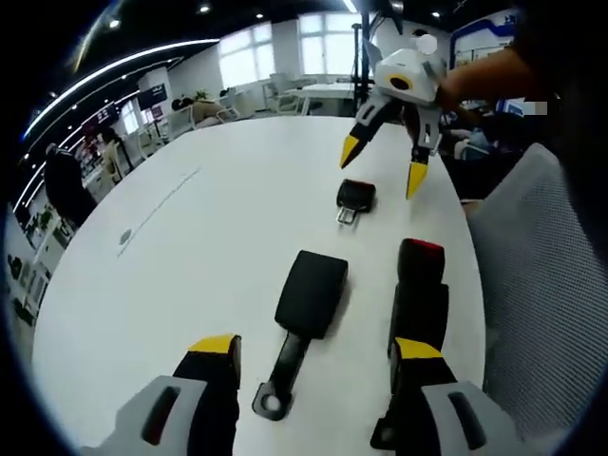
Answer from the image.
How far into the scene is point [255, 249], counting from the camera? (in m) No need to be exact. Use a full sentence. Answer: Looking through the camera, point [255, 249] is about 0.24 metres away.
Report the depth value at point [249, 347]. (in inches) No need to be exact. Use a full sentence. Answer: Measured from the camera, point [249, 347] is 6 inches away.
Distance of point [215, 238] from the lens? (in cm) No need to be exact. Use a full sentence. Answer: Relative to the camera, point [215, 238] sits at a depth of 25 centimetres.
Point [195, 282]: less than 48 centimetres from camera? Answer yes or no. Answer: Yes
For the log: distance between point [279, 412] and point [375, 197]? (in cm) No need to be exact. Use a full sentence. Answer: Point [279, 412] and point [375, 197] sit about 30 centimetres from each other.
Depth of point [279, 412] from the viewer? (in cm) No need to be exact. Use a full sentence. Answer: From the lens, point [279, 412] is about 12 centimetres away.
